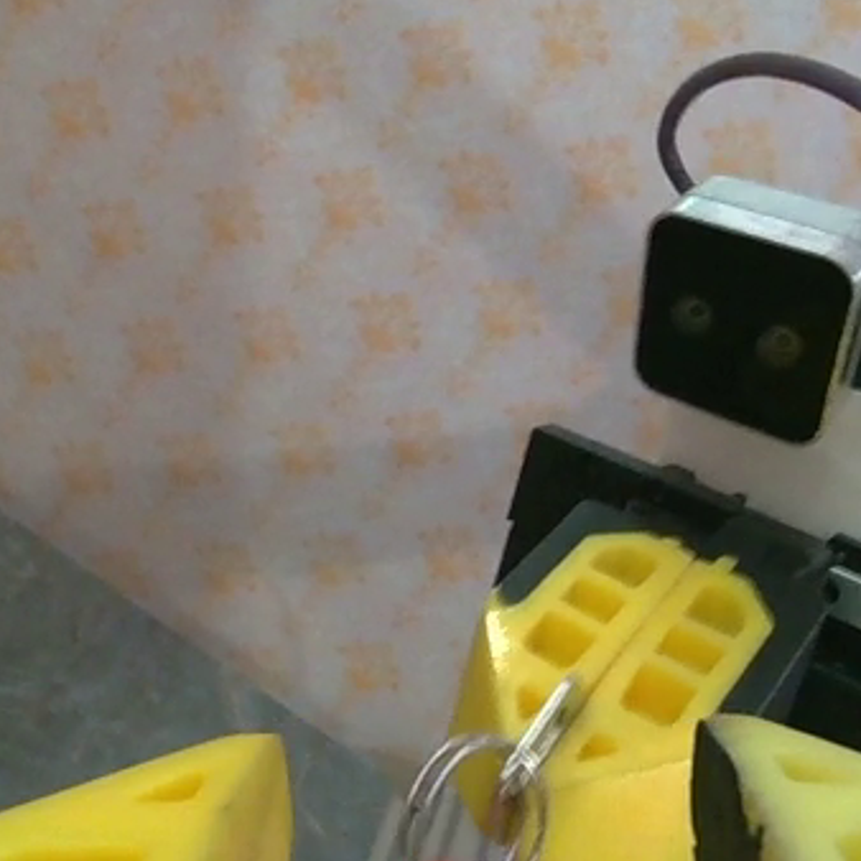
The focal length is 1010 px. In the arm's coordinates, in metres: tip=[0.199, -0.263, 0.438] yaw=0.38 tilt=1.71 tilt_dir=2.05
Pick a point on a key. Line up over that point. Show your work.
Key: pixel (543, 727)
Going straight down, the gripper lands: below the picture
Offset right in the picture ≈ 0.022 m
Offset up in the picture ≈ 0.052 m
Picture right, in the arm's axes = (cos(yaw), sin(yaw)) = (cos(0.38), sin(0.38)) = (0.929, 0.371)
Picture up, in the arm's axes = (-sin(yaw), cos(yaw)) = (-0.371, 0.929)
Move = offset right · picture right + offset up · picture up = 0.022 · (0.929, 0.371) + 0.052 · (-0.371, 0.929) = (0.001, 0.056) m
Target = tip + move = (0.199, -0.263) + (0.001, 0.056) = (0.200, -0.207) m
Length of the move = √(0.001² + 0.056²) = 0.056 m
Lined up to begin with (within 0.02 m)? 0.056 ≥ 0.02, so no
